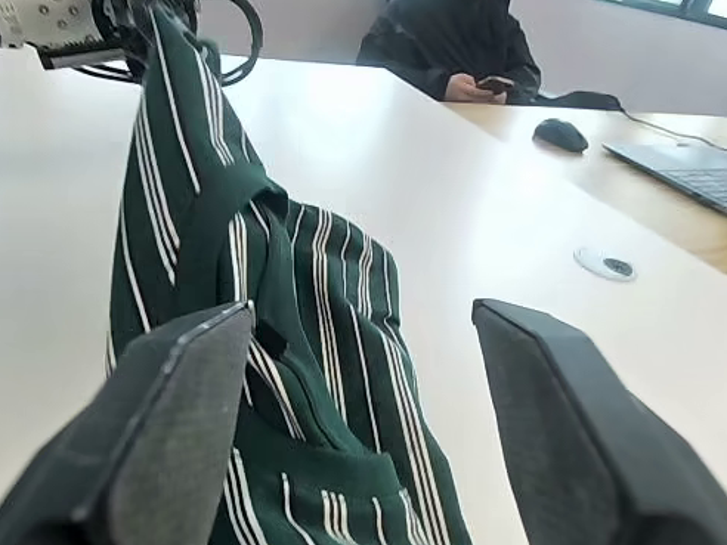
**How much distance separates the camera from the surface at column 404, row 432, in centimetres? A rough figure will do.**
24

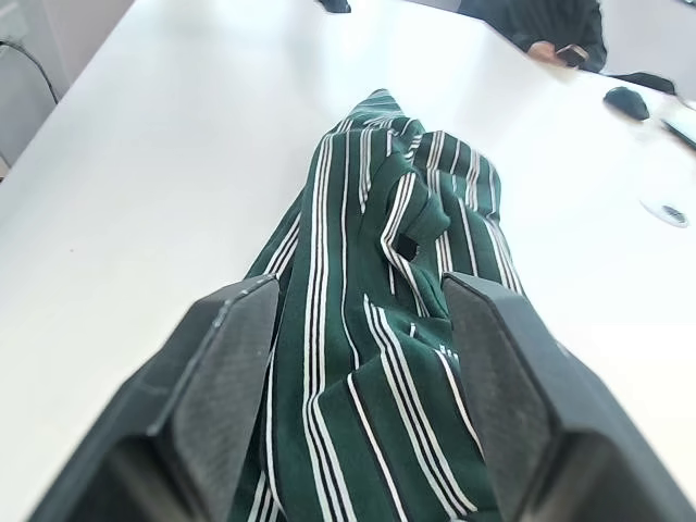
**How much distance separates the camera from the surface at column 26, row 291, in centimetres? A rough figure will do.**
17

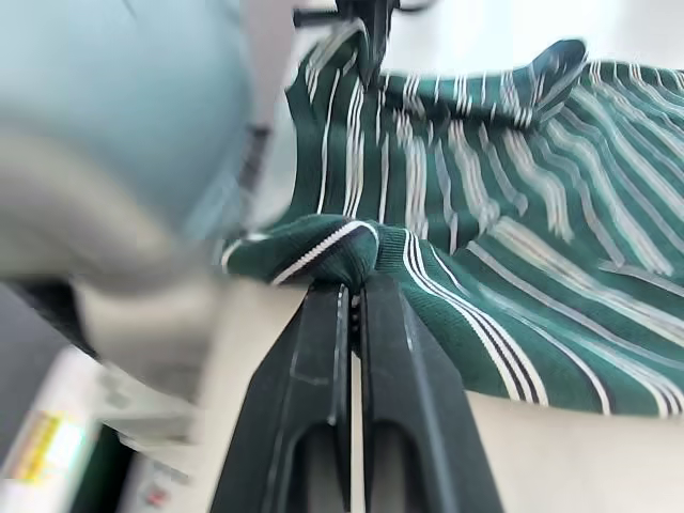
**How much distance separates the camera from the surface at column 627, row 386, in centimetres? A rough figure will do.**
13

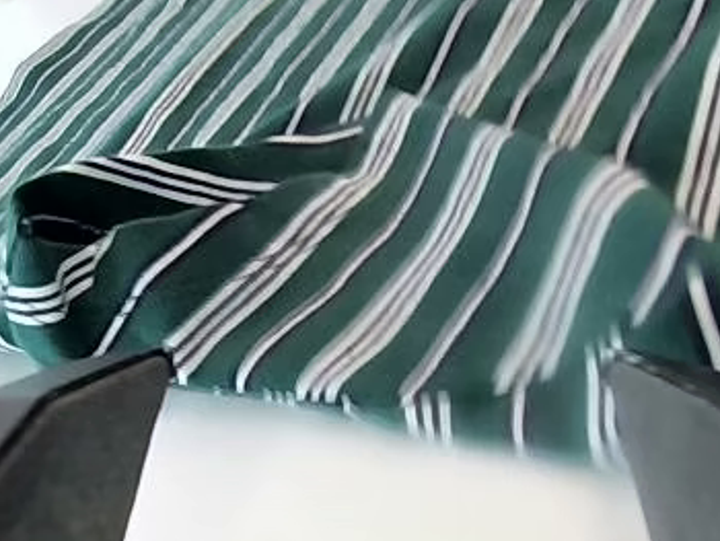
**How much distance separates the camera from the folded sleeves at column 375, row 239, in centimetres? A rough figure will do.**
17

